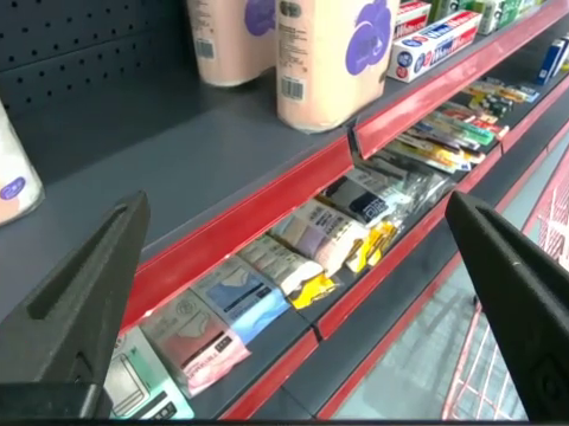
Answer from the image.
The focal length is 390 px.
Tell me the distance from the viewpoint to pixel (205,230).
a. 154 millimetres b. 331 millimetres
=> b
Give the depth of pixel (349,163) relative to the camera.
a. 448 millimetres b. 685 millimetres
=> a
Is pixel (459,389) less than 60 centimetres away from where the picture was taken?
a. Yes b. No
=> b
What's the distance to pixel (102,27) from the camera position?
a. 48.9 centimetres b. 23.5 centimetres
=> a
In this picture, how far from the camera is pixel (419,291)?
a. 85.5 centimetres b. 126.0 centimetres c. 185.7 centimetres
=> b
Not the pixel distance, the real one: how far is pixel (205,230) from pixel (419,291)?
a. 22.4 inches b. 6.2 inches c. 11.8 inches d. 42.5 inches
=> d
